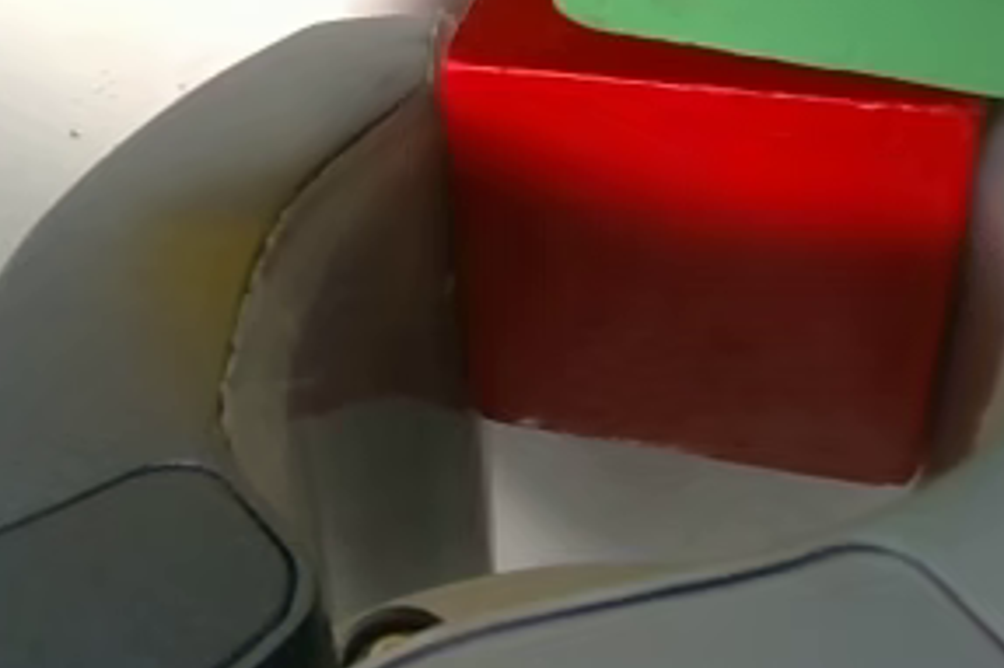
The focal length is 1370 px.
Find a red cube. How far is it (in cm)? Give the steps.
Pixel: (708, 243)
Endpoints: (449, 139), (962, 231)
Apparent size = sqrt((962 - 449)^2 + (231 - 139)^2) = 521 px
Actual size ≈ 3.9 cm
Distance from the camera = focal length * actual size / apparent size = 1370 * 3.9 / 521 = 10.3 cm
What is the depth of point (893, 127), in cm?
9.5
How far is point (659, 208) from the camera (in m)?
0.105
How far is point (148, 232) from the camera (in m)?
0.093
